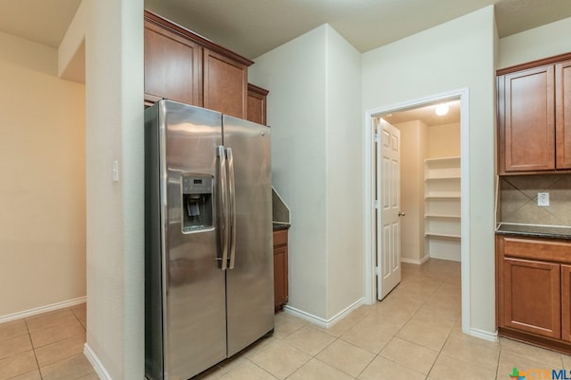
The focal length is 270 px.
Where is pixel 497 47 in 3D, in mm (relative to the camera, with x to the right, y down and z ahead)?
(2019, -1350, 2604)

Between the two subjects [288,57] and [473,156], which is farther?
[288,57]

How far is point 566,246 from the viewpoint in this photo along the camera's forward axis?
6.64 ft

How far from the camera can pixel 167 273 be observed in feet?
5.36

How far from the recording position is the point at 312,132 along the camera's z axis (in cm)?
263

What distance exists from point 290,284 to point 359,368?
1.05 meters

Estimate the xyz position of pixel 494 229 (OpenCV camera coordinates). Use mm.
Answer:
(1758, 335, 2279)

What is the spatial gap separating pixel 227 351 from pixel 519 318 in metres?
2.33

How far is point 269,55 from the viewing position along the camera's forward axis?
121 inches

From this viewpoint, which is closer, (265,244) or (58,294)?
(265,244)

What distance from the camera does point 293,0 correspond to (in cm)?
223

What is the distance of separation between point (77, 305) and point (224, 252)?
242 centimetres

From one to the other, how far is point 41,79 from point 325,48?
295 cm

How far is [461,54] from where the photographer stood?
2.43 metres

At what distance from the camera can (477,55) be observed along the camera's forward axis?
2344mm

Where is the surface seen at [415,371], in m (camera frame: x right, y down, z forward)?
(0.89, 1.25, 1.86)

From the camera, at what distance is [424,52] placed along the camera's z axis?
105 inches

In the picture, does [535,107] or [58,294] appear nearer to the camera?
[535,107]

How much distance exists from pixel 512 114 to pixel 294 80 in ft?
6.57

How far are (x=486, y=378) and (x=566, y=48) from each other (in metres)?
2.86

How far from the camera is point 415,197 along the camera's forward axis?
15.9 ft
